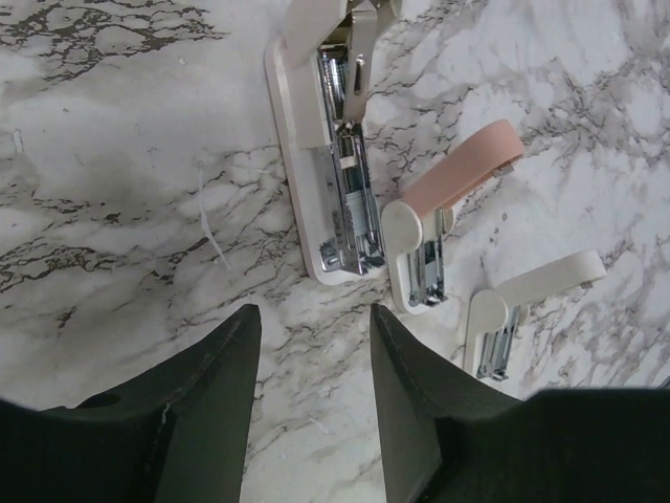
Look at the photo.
(1) I'd like the distance from the camera to the spot at pixel (650, 177). Use metres.
Solution: Around 0.443 m.
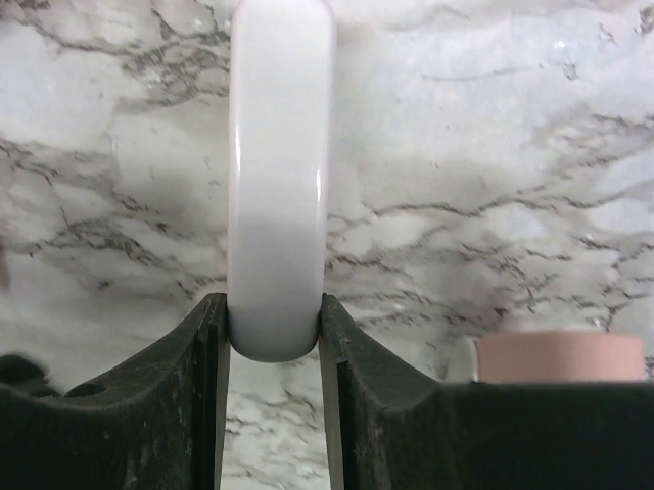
(2) I'd like the distance from the camera to the spot at pixel (275, 277). Use metres.
Solution: Around 0.123 m.
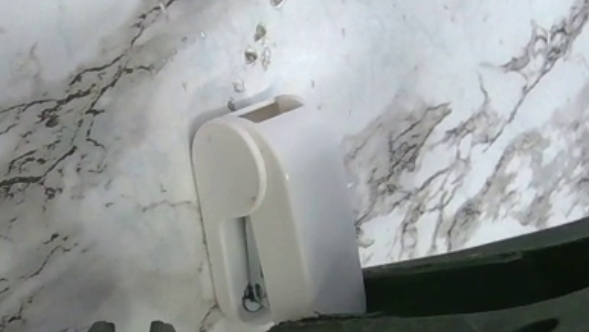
(3) I'd like the distance from the camera to the spot at pixel (577, 192). Use metres.
Solution: Around 0.374 m.
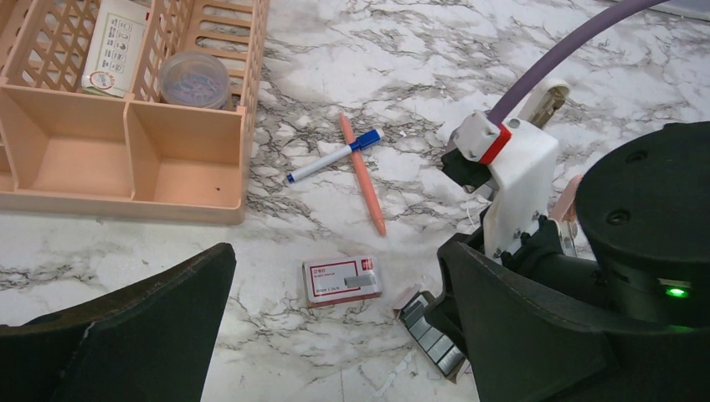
(4) I'd like the distance from the camera to the spot at pixel (671, 242). Use metres.
Solution: Around 0.099 m.
